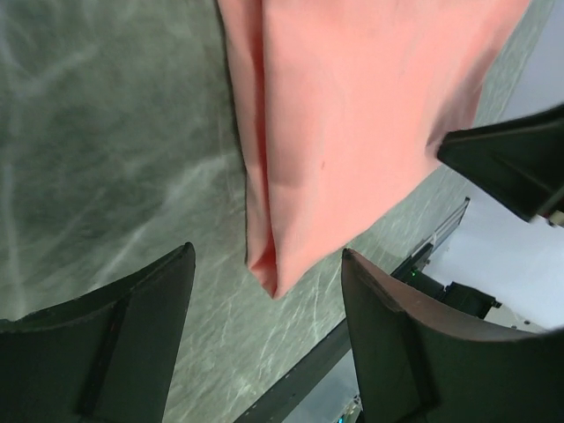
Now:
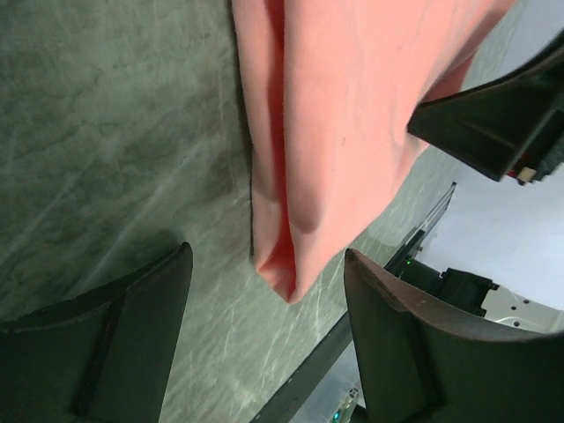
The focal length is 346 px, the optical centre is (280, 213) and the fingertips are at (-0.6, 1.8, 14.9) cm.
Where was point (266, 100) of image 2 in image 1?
[255, 133]
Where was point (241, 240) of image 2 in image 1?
[238, 243]
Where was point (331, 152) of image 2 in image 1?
[309, 174]
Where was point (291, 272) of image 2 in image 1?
[275, 271]
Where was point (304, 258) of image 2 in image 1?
[284, 260]
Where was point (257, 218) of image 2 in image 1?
[250, 225]
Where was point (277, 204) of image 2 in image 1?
[266, 215]
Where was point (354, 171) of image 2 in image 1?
[339, 189]
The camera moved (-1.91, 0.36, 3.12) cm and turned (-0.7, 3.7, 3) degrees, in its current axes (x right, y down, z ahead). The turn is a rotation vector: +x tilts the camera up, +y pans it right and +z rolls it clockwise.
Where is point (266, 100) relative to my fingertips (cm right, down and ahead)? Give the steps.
In image 1: (255, 133)
Lens distortion: small
Without the rotation = (255, 133) rotated by (0.7, -3.7, -3) degrees = (228, 130)
Disparity in x = 228 - 266 = -38 px
Pixels from centre = 228 - 280 = -52 px
Depth = (focal length * move right - pixels from centre * move ahead) / disparity = (346 * (-1.91) - (-52) * 3.12) / (-38) = (-660.86 - (-162.24)) / (-38) = -498.62 / (-38) = 13.1 cm
Right of the camera = (x - centre x) * depth / focal length = (266 - 280) * 13.1 / 346 = -0.5 cm
Down from the camera = (y - centre y) * depth / focal length = (100 - 213) * 13.1 / 346 = -4.3 cm
From the fingertips = (right, down, depth) - fingertips = (-0.5, -4.3, 13.1) - (-0.6, 1.8, 14.9) = (0.1, -6.1, -1.8) cm
Between the fingers? no
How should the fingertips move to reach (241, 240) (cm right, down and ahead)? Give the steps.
In image 1: (238, 243)
Lens distortion: small
Without the rotation = (238, 243) rotated by (0.7, -3.7, -3) degrees = (217, 242)
Disparity in x = 217 - 241 = -24 px
Pixels from centre = 217 - 280 = -63 px
Depth = (focal length * move right - pixels from centre * move ahead) / disparity = (346 * (-1.91) - (-63) * 3.12) / (-24) = (-660.86 - (-196.56)) / (-24) = -464.3 / (-24) = 19.3 cm
Right of the camera = (x - centre x) * depth / focal length = (241 - 280) * 19.3 / 346 = -2.2 cm
Down from the camera = (y - centre y) * depth / focal length = (240 - 213) * 19.3 / 346 = 1.5 cm
From the fingertips = (right, down, depth) - fingertips = (-2.2, 1.5, 19.3) - (-0.6, 1.8, 14.9) = (-1.6, -0.3, 4.4) cm
Between the fingers? no
